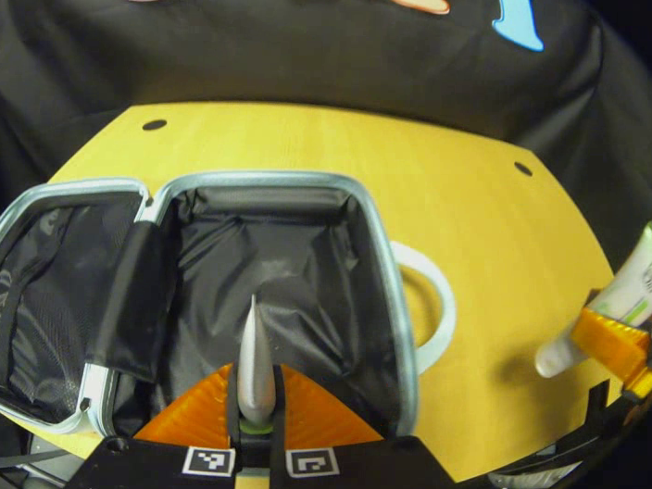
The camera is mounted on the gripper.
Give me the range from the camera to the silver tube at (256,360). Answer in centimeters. approx. 10.4 centimetres
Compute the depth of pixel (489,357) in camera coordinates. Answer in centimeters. approx. 27.8 centimetres
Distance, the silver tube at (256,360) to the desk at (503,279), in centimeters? approx. 37.5 centimetres
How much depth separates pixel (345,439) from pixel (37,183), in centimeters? approx. 47.3 centimetres
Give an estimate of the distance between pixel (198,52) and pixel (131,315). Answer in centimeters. approx. 60.3 centimetres
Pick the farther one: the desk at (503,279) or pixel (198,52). pixel (198,52)
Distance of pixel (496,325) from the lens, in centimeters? approx. 30.8 centimetres
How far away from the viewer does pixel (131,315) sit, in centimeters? approx. 18.2 centimetres
